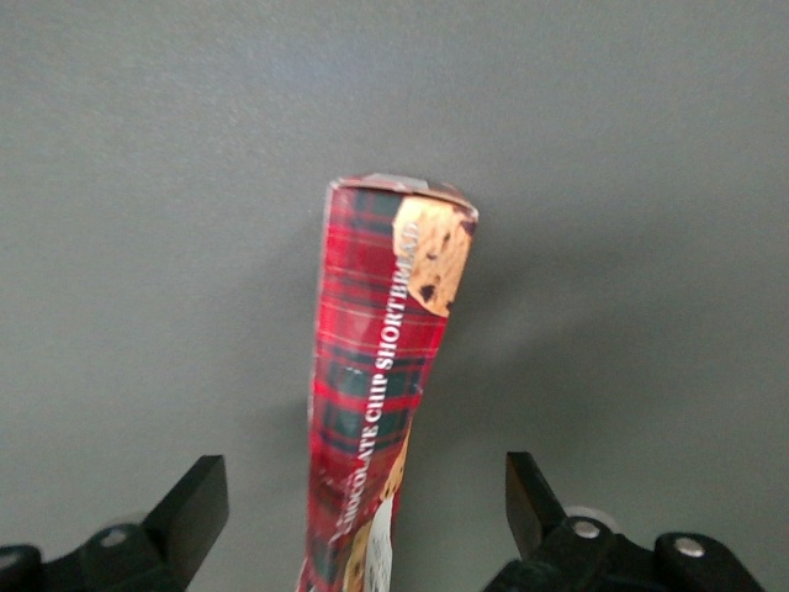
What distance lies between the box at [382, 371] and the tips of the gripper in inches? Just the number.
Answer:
1.8
